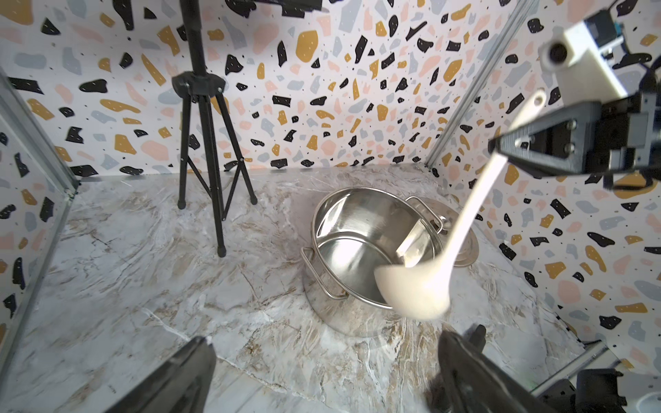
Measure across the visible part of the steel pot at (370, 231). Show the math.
Physical span ≈ 28.9 cm
Edge pixels: (323, 320), (398, 197)
Span in pixels = √((398 - 323)² + (320 - 197)²) = 144 px
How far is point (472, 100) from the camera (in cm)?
83.8
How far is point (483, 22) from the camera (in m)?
0.679
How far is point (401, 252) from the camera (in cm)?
56.8
